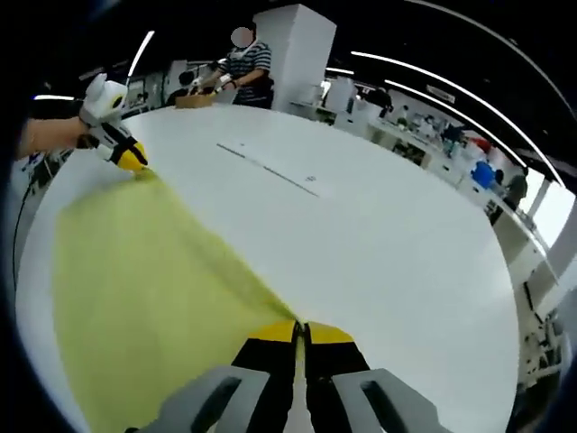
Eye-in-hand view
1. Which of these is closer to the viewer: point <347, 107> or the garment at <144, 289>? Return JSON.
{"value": "garment at <144, 289>"}
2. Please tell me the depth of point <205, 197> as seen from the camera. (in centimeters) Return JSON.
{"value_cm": 22.3}
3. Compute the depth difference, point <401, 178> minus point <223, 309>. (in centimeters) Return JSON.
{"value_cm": 31.6}
